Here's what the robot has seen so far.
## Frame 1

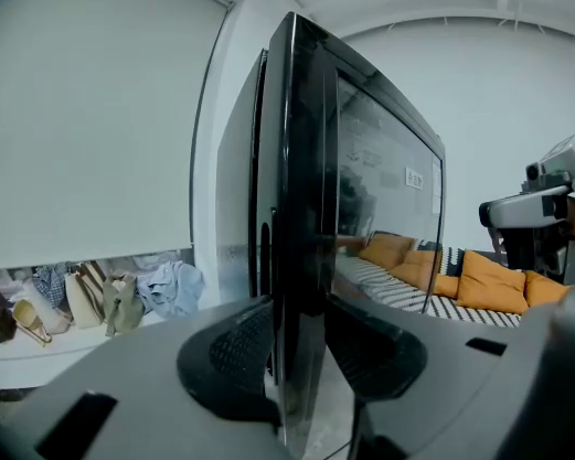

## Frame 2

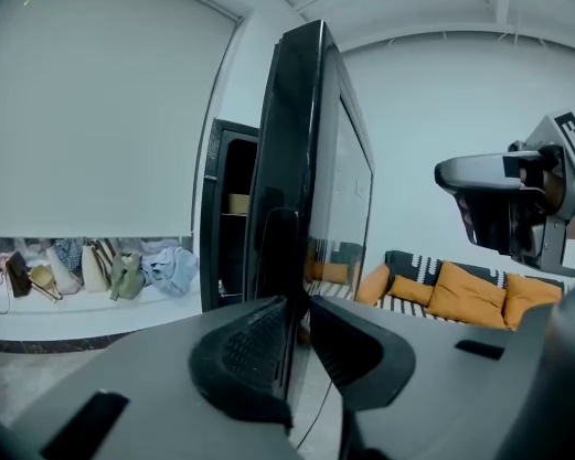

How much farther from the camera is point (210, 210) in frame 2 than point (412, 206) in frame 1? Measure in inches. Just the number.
4.8
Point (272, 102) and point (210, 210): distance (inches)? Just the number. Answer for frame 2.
8.8
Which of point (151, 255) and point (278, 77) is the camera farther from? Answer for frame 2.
point (151, 255)
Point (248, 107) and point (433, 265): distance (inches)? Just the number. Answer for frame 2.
68.2
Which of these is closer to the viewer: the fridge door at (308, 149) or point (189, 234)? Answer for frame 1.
fridge door at (308, 149)
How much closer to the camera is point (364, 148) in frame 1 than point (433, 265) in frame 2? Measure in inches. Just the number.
32.4
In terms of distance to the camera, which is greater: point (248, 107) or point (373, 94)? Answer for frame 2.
point (373, 94)
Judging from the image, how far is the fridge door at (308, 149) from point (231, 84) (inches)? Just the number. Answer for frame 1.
41.9
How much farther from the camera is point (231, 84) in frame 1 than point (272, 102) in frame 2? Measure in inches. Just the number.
24.8
